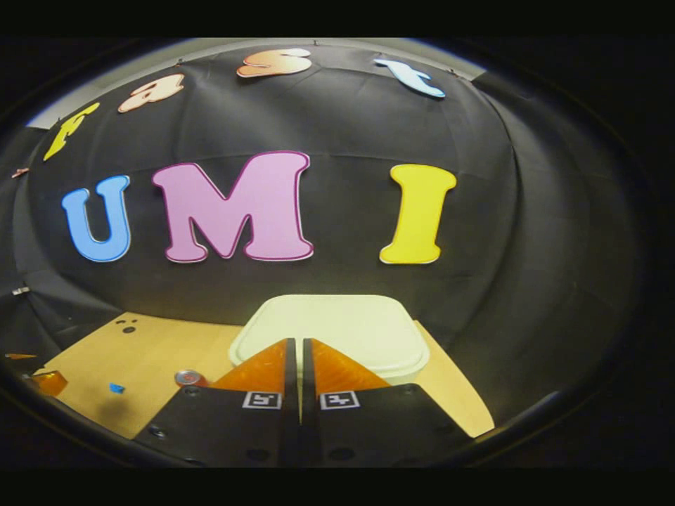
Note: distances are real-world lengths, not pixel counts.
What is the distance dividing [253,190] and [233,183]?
0.162 feet

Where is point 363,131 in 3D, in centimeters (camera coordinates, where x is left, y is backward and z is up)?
(-7.2, -38.1, 30.0)

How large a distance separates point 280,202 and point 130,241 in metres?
0.474

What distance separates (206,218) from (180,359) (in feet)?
1.467

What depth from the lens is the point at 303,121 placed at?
0.356 metres

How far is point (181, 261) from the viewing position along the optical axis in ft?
1.451

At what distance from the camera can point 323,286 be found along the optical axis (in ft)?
1.763

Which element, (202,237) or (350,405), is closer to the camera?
(350,405)

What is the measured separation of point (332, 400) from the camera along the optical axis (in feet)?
0.199

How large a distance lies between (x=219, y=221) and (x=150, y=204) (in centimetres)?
21.4

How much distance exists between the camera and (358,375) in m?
0.088

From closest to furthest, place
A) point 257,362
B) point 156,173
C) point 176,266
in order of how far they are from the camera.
point 257,362
point 156,173
point 176,266

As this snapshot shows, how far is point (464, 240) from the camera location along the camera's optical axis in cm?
52.0

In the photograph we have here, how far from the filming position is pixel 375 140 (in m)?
0.393

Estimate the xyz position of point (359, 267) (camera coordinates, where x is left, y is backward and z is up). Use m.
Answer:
(-0.055, -0.525, -0.039)

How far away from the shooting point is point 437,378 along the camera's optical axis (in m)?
0.395

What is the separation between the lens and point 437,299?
1.997ft

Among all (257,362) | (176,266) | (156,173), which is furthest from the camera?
(176,266)

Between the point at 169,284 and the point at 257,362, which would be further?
the point at 169,284

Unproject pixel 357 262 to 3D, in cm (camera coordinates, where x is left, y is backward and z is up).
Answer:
(-4.9, -51.9, -2.5)

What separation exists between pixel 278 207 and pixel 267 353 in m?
0.377

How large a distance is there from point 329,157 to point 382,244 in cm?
25.6

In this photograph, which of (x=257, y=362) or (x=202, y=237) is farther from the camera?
(x=202, y=237)
